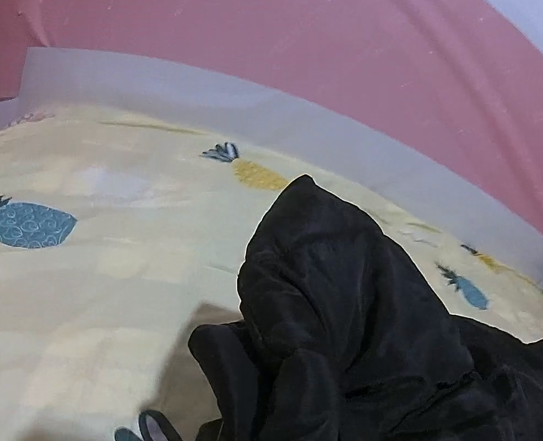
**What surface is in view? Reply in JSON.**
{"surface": "pale yellow fabric with a pineapple print"}

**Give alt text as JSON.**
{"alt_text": "Crumpled black fabric item on a pale yellow pineapple-print cloth, with a pink and pale lavender area behind"}

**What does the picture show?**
A bunched-up black fabric item, probably a garment, lies on a pale yellow cloth printed with blue and yellow pineapples, with a pink area behind it.

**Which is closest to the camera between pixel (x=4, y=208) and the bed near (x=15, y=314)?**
The bed near (x=15, y=314).

